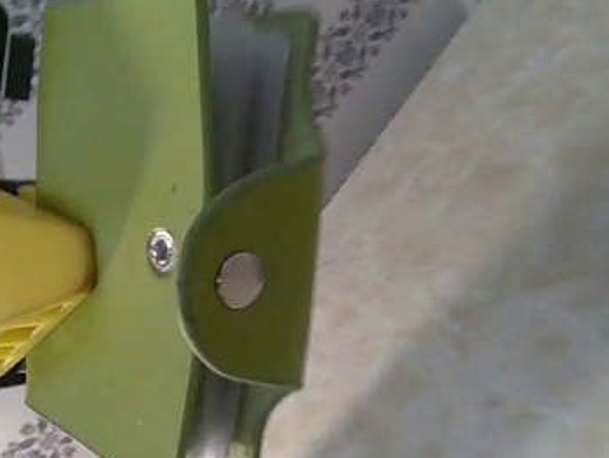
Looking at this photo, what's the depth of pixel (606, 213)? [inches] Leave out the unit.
19.0
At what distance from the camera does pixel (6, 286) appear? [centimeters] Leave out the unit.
15.9
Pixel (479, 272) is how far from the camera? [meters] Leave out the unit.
0.534
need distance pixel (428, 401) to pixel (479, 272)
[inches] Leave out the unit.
4.4
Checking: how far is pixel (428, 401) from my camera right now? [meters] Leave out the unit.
0.483
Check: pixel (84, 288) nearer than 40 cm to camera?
Yes.
